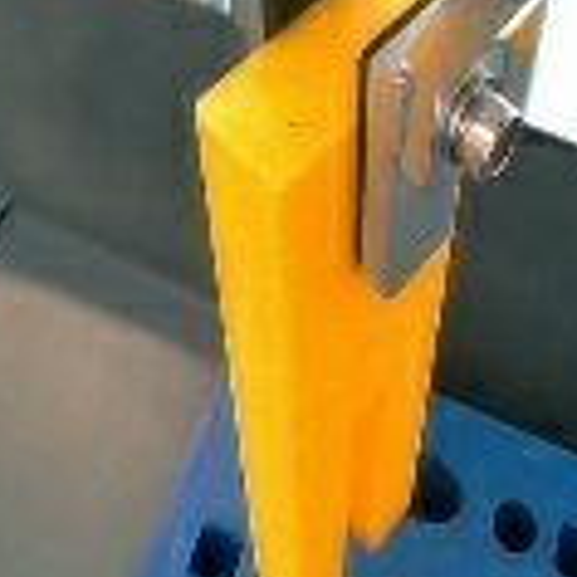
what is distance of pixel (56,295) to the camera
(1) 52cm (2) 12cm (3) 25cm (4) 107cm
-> (1) 52cm
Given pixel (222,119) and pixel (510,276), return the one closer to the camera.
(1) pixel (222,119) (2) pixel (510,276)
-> (1) pixel (222,119)
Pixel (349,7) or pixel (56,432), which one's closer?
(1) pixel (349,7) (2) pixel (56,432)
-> (1) pixel (349,7)
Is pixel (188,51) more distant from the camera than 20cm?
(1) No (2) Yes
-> (2) Yes
